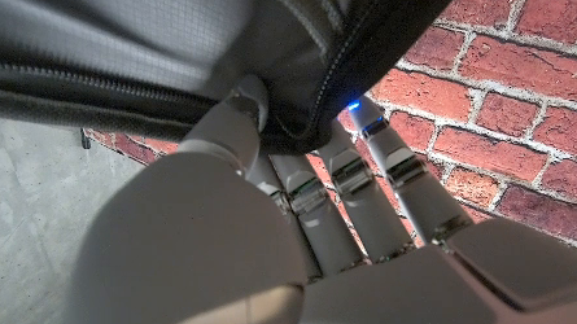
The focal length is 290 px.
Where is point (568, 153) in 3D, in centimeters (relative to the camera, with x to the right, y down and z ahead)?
(46.5, -1.3, 44.5)

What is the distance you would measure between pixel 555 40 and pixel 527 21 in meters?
0.05

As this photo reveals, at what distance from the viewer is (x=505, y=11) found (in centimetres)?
42.7

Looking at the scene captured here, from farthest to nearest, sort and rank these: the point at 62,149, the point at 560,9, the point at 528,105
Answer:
1. the point at 62,149
2. the point at 528,105
3. the point at 560,9

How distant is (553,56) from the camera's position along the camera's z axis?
0.42m

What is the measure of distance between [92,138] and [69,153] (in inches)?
3.78

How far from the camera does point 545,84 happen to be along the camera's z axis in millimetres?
430

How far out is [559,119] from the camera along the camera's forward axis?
1.423ft

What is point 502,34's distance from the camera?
0.44 m

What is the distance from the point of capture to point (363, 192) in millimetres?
115

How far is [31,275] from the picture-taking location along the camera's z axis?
104.2cm

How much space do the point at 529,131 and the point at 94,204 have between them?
136.3 centimetres

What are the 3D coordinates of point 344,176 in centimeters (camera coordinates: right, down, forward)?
(2.4, 0.6, 12.1)

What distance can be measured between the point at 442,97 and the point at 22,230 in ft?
4.06

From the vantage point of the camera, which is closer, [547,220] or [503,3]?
[503,3]

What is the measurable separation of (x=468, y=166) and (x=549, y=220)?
167mm

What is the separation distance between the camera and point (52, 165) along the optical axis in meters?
0.98

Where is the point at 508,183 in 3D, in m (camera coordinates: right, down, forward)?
(0.406, 0.036, 0.497)

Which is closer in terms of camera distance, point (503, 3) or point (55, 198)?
point (503, 3)

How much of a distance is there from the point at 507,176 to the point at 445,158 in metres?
0.11

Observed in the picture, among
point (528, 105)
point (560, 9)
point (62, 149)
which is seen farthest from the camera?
point (62, 149)

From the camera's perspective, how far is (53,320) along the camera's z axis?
118.3 centimetres
